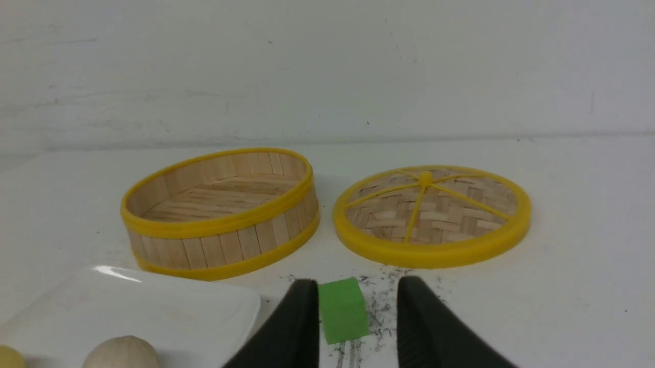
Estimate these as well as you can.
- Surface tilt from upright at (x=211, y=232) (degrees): 1
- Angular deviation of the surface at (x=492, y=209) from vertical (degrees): 76
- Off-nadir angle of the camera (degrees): 67
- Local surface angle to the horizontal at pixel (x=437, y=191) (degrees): 11
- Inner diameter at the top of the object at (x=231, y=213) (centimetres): 21.8
